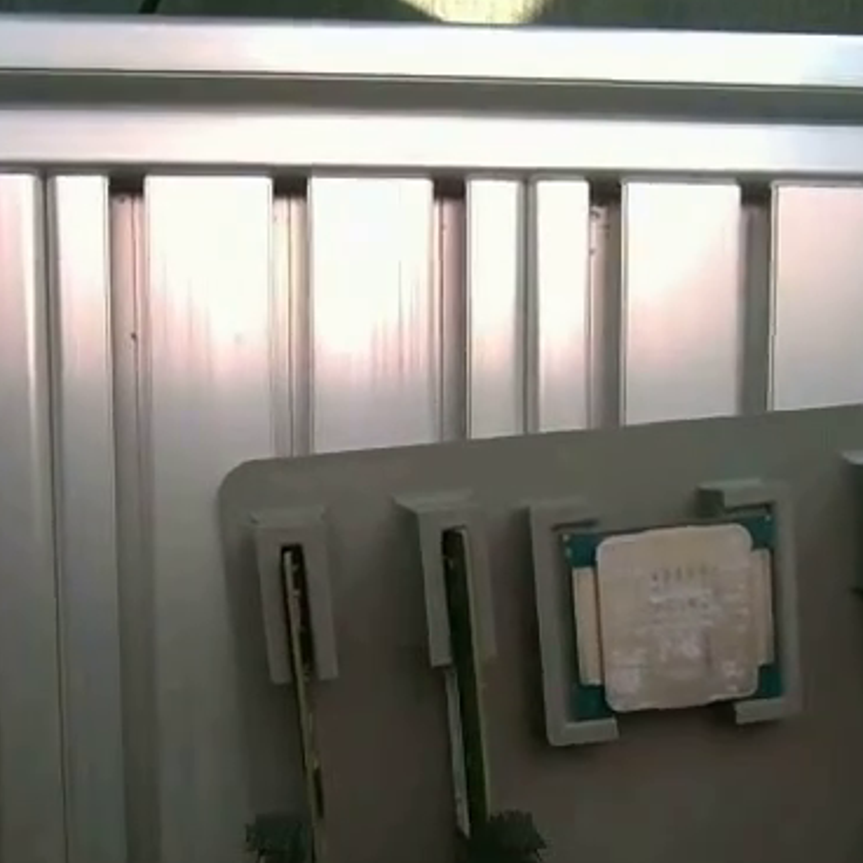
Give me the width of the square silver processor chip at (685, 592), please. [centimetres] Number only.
4.3

